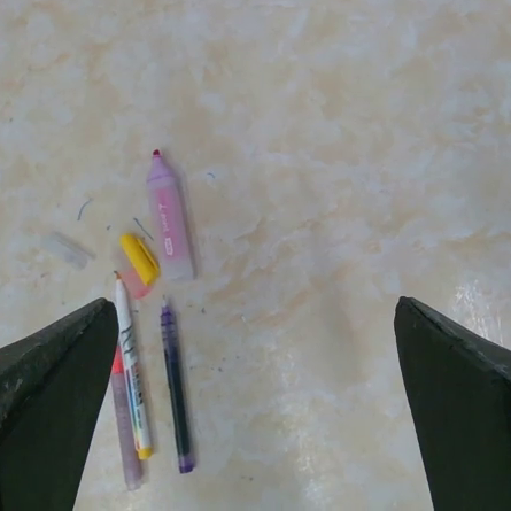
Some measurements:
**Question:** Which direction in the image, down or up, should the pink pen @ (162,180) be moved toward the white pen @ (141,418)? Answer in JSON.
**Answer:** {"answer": "down"}

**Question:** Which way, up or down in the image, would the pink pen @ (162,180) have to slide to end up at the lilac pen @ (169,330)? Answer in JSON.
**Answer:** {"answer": "down"}

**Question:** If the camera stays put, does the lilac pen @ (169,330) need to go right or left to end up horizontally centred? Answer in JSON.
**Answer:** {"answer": "right"}

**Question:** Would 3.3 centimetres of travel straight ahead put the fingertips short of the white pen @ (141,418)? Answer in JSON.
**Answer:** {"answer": true}

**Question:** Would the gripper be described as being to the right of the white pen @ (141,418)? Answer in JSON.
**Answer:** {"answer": true}

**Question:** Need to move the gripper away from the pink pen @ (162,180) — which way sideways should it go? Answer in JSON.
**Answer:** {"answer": "right"}

